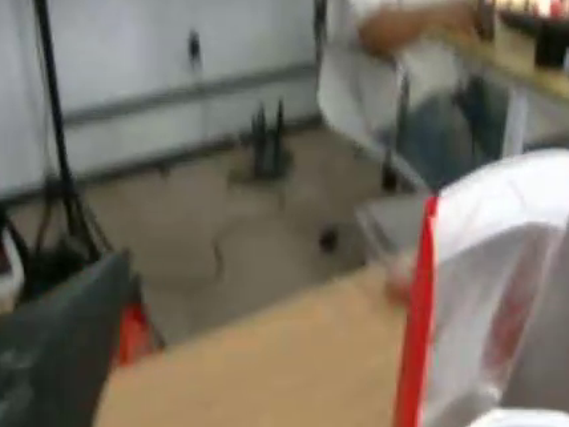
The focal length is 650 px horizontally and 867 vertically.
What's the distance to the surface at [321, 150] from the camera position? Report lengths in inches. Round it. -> 133 in
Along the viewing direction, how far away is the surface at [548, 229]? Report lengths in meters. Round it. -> 0.31 m
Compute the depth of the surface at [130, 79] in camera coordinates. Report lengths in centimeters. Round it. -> 293 cm
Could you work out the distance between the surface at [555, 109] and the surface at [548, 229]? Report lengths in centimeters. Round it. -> 106 cm
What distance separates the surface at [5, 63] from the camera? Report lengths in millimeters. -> 2715 mm
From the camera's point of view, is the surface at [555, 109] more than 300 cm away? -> no
